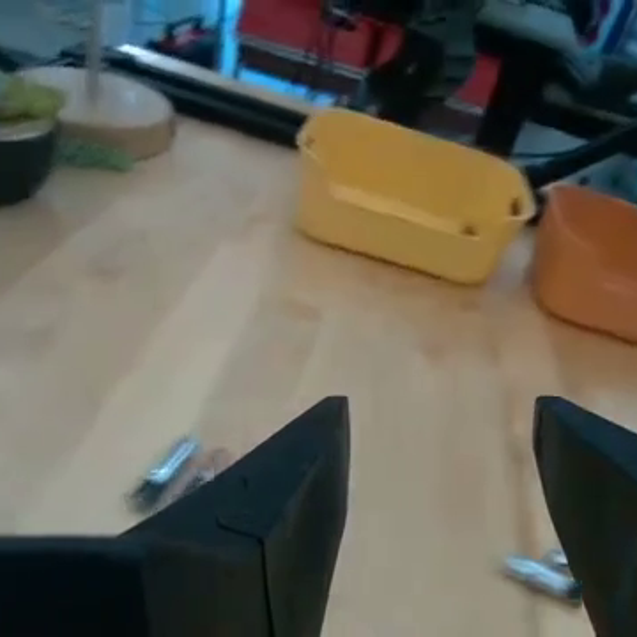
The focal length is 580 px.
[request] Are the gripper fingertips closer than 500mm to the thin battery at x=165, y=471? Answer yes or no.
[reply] yes
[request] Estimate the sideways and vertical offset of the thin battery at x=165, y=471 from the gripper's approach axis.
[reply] 118mm left / 105mm down
